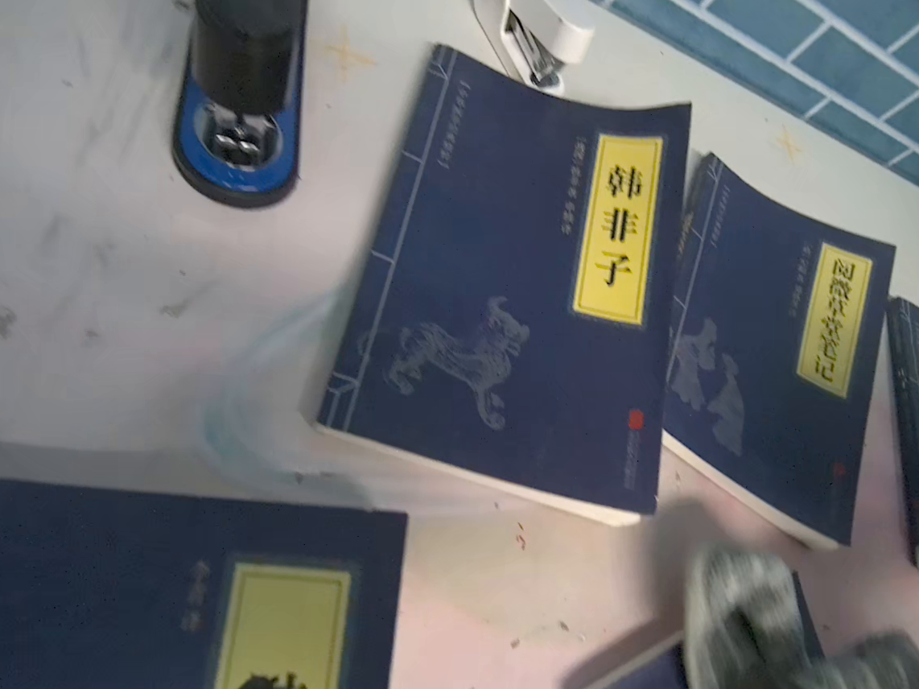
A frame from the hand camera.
If the cover at <785, 282> slid sideways at a constant speed, which way, left or right, would get it out of the photo sooner?
Answer:
Right.
Would tapping the blue stapler from the left move it closer to the middle of the image?
Answer:
Yes.
Suppose the blue stapler gets bumped rightward in the photo. Does that move it toward the centre?
Answer:
Yes.
